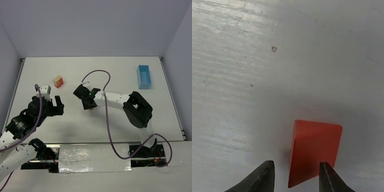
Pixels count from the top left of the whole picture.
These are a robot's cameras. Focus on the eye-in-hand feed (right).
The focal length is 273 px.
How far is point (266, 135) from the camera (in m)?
0.159
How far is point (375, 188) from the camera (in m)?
0.175
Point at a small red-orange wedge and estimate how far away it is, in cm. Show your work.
Location: (314, 150)
Opposite edges: (312, 177), (318, 122)
Size in the image = √((318 − 312)² + (177 − 122)²) = 55 px
True size ≈ 3.1 cm
Depth = focal length × true size ÷ size in the image = 273 × 3.1 ÷ 55 = 15.4 cm
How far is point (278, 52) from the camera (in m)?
0.143
